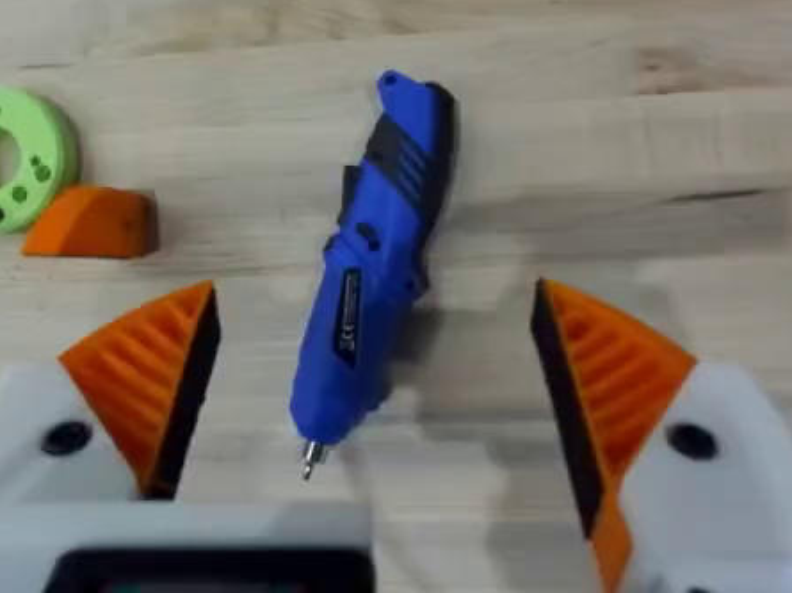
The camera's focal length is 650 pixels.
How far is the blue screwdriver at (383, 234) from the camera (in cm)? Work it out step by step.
True span: about 19.5 cm
Edge pixels: (333, 445), (420, 83)
Span in pixels = sqrt((420 - 333)^2 + (445 - 83)^2) = 372 px
Depth = focal length * true span / span in pixels = 650 * 19.5 / 372 = 34.1 cm
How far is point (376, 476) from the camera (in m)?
0.38
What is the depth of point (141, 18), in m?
0.40
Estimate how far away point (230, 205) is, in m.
0.39
